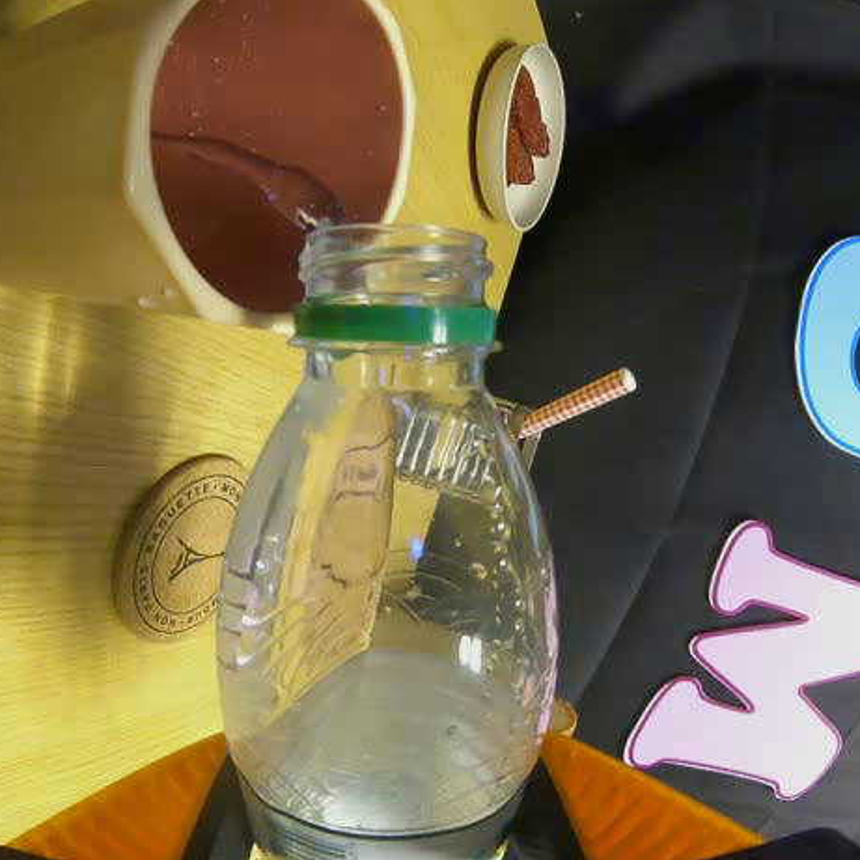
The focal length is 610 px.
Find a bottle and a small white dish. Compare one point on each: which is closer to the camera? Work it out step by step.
Bottle: at (387, 596), depth: about 9.0 cm
Small white dish: at (528, 194), depth: about 51.4 cm
Depths: 9.0 < 51.4
Closer: bottle
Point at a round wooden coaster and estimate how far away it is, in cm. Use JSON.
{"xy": [172, 545], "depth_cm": 22.6}
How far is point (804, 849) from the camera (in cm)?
6.2
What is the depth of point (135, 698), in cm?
22.6
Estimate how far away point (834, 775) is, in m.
0.520
